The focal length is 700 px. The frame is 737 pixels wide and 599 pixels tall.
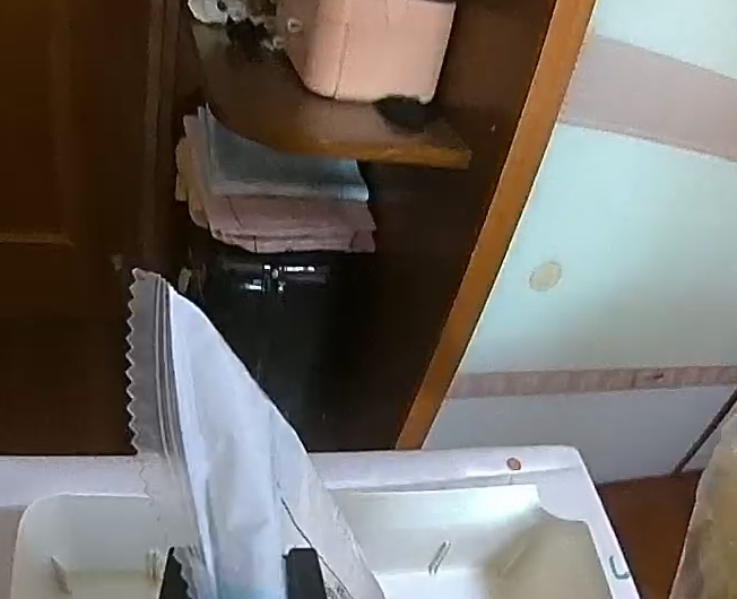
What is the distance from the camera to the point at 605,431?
126.9cm

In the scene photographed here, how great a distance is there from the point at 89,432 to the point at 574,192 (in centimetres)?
93.7

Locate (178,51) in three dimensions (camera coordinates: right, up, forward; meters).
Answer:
(-0.319, 0.450, 1.154)

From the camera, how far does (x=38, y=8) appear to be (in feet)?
3.350

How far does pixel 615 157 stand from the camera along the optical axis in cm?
82.8

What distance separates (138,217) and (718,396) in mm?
1247

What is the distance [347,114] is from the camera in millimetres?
834

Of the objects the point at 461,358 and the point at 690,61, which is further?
the point at 461,358

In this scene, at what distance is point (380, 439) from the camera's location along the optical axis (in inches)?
43.22

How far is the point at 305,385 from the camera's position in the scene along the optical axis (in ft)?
4.170

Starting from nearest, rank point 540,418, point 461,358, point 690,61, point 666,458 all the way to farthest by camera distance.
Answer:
point 690,61 → point 461,358 → point 540,418 → point 666,458

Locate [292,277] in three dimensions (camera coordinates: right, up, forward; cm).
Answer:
(-12.0, 3.5, 110.1)

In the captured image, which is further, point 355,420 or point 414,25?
point 355,420

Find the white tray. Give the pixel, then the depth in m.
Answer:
[528, 523], 0.410 m

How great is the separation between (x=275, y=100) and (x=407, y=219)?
10.71 inches

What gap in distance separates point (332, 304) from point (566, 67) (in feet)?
1.961

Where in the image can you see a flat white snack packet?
(234, 467)

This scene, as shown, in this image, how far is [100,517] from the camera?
32.5cm

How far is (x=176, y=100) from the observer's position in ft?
3.993
